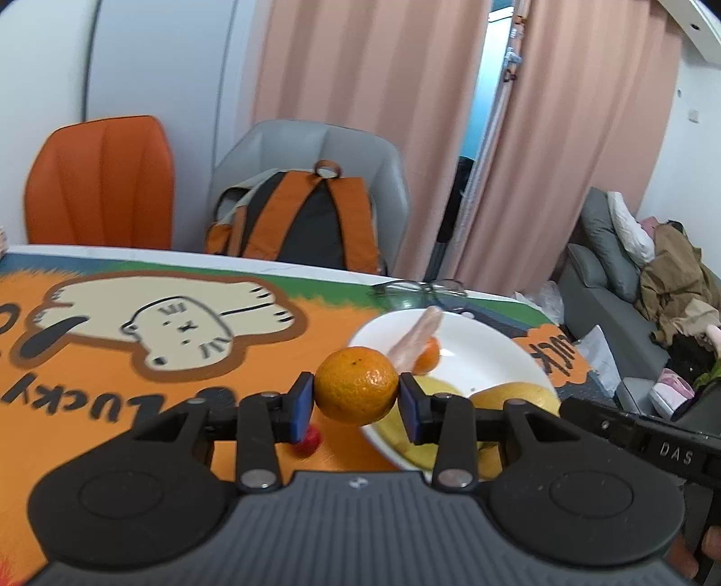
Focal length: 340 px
- Which direction in the image, down or up, should the backpack at (314, 216) be moved toward the round orange at (356, 381)?
= down
- Getting the backpack at (314, 216) to the white plate at (479, 359) means moving it which way on screen, right or left?
= right
- From the white plate at (479, 359), which vertical direction in the image leads to the backpack at (314, 216)? Say up or down.
= up
- hey, quick one: if someone slid the white plate at (479, 359) over to the backpack at (314, 216), would it be getting closer to the camera or farther from it?
= farther
- At a 2 cm opening, is the round orange at (356, 381) too wide for the gripper fingers? True or false?
= True
- To put the round orange at (356, 381) where the white plate at (479, 359) is, should it go right or left in the photo?
= right
